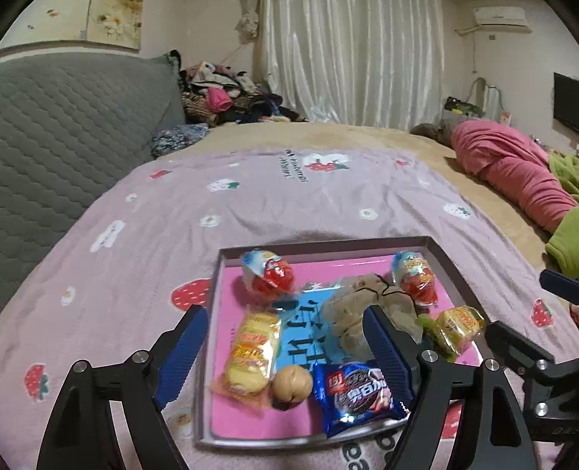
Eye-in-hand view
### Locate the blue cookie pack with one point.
<354, 396>

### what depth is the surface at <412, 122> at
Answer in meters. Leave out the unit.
2.341

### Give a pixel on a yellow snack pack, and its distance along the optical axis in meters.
<253, 352>, 0.182 metres

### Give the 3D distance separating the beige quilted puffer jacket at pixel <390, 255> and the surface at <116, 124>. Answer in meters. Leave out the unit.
beige quilted puffer jacket not visible

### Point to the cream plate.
not found

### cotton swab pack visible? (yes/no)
no

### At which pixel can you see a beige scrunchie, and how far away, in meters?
<349, 307>, 0.201 metres

